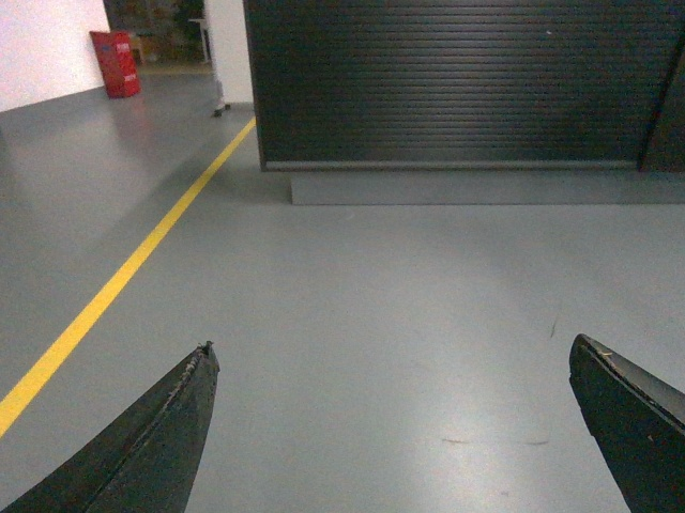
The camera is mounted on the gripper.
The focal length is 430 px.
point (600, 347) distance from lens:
0.09 m
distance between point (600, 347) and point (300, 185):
1.59 m
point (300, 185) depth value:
1.63 m
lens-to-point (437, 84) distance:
1.40 m
